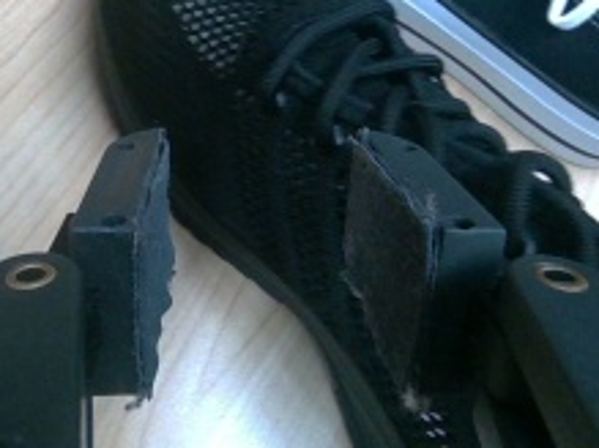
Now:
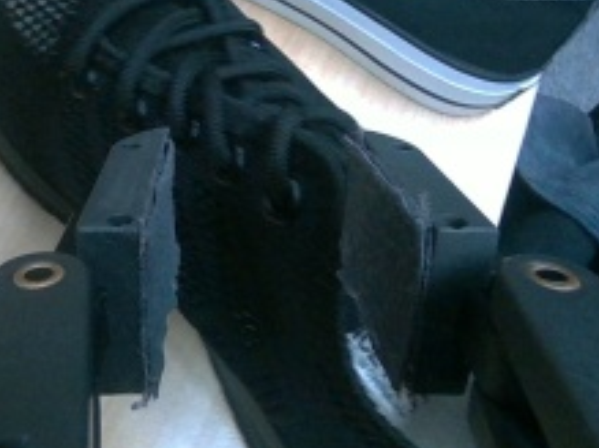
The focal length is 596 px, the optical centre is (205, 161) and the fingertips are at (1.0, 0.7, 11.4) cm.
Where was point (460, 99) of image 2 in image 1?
[595, 151]
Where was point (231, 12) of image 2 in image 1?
[405, 46]
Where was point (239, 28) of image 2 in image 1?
[421, 63]
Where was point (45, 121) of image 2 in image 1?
[214, 138]
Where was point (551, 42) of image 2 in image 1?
out of view
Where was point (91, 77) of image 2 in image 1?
[280, 100]
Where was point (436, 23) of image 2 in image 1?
[588, 73]
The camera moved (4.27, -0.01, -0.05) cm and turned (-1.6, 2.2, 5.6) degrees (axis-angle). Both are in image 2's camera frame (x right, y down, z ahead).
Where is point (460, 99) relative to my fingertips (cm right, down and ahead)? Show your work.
Match in image 1: (595, 151)
Lens distortion: small
Corrected for the turn = (595, 151) rotated by (1.6, -2.2, -5.6) degrees = (560, 99)
Disparity in x = 560 - 460 = 100 px
Pixels from centre = 560 - 205 = 355 px
Depth = (focal length * move right - pixels from centre * move ahead) / disparity = (596 * 4.27 - 355 * (-0.05)) / 100 = (2544.92 - (-17.75)) / 100 = 2562.67 / 100 = 25.6 cm
Right of the camera = (x - centre x) * depth / focal length = (460 - 205) * 25.6 / 596 = 11.0 cm
Down from the camera = (y - centre y) * depth / focal length = (99 - 161) * 25.6 / 596 = -2.7 cm
From the fingertips = (right, down, depth) - fingertips = (11.0, -2.7, 25.6) - (1.0, 0.7, 11.4) = (10.0, -3.4, 14.2) cm
Between the fingers? no
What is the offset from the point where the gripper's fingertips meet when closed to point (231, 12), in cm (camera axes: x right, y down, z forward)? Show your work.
Match in image 1: (405, 46)
Lens distortion: small
Corrected for the turn = (405, 46) rotated by (1.6, -2.2, -5.6) degrees = (368, 12)
Disparity in x = 368 - 231 = 137 px
Pixels from centre = 368 - 205 = 163 px
Depth = (focal length * move right - pixels from centre * move ahead) / disparity = (596 * 4.27 - 163 * (-0.05)) / 137 = (2544.92 - (-8.15)) / 137 = 2553.07 / 137 = 18.6 cm
Right of the camera = (x - centre x) * depth / focal length = (231 - 205) * 18.6 / 596 = 0.8 cm
Down from the camera = (y - centre y) * depth / focal length = (12 - 161) * 18.6 / 596 = -4.7 cm
From the fingertips = (right, down, depth) - fingertips = (0.8, -4.7, 18.6) - (1.0, 0.7, 11.4) = (-0.2, -5.4, 7.2) cm
Between the fingers? no
